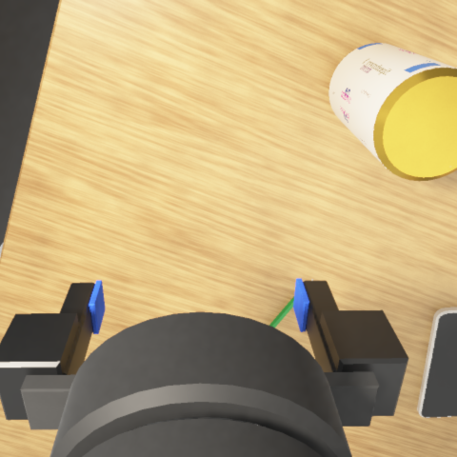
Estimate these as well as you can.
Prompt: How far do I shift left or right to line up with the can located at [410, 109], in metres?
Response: right by 0.118

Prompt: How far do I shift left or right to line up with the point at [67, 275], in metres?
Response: left by 0.126

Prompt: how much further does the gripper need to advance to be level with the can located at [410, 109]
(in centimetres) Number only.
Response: 12.0

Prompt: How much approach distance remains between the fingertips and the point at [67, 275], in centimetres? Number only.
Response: 24.3

